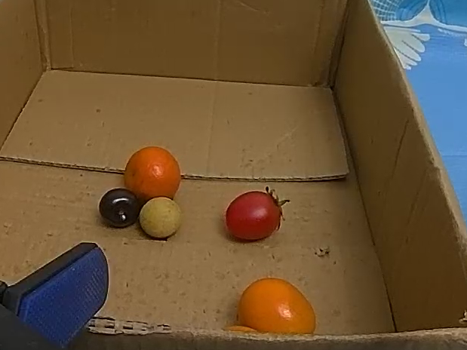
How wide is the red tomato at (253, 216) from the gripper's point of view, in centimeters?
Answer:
Roughly 3 cm
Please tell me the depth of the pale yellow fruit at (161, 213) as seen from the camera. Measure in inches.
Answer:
Roughly 14 in
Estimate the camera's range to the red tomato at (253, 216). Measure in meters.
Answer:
Roughly 0.35 m
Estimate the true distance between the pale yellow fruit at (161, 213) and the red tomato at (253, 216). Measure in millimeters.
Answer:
Roughly 58 mm
